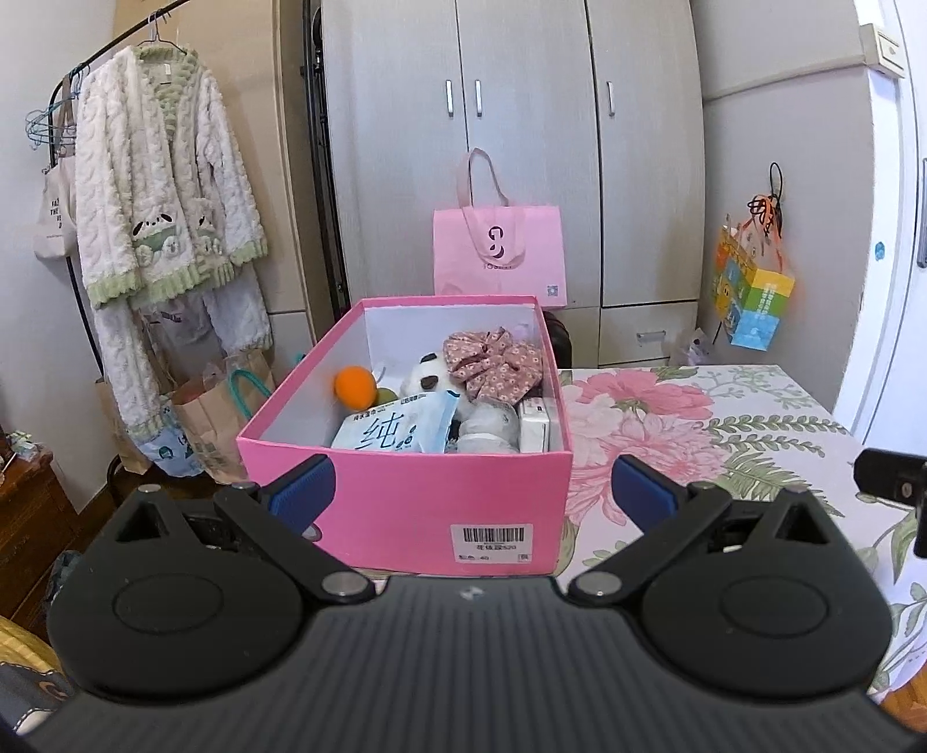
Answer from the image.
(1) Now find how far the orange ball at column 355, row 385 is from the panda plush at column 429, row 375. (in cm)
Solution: 7.1 cm
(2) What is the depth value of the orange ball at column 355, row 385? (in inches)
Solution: 15.6 in
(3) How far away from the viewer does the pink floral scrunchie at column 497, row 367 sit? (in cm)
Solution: 39.9 cm
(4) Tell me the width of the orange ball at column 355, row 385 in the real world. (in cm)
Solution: 4.1 cm
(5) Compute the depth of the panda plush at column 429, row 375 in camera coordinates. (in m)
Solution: 0.404 m
